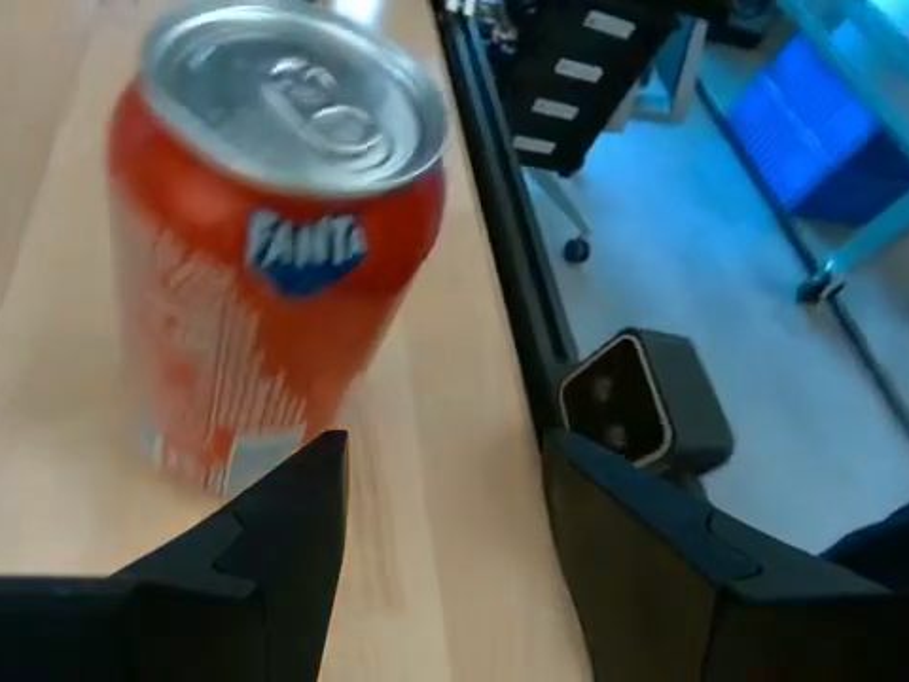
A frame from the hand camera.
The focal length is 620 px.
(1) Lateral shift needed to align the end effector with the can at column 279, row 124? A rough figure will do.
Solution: Left: 3 centimetres
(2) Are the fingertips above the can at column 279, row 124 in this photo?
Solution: No
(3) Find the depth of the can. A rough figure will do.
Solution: 10 centimetres
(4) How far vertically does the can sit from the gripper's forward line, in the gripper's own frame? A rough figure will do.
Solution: Up: 6 centimetres
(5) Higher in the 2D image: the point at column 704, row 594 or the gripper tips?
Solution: The gripper tips
